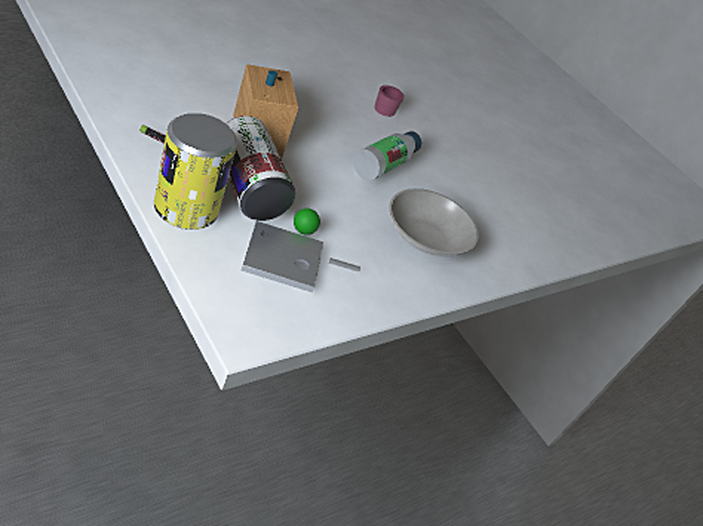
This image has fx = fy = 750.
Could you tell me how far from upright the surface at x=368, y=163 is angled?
1 degree

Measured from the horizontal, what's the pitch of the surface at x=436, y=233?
1 degree

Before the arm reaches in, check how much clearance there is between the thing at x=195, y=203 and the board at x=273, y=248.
4.3 cm

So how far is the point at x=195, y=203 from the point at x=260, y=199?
8.1 cm

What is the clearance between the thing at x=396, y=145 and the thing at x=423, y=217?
4.3 cm

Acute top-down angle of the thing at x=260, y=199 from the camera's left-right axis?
68 degrees

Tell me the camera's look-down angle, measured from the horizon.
41 degrees

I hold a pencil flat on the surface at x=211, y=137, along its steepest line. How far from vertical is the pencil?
90 degrees

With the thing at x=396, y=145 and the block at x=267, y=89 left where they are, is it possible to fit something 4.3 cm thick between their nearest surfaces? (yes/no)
Yes

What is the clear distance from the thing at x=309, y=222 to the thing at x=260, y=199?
1.0 cm

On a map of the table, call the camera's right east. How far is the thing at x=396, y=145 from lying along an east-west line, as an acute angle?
50 degrees

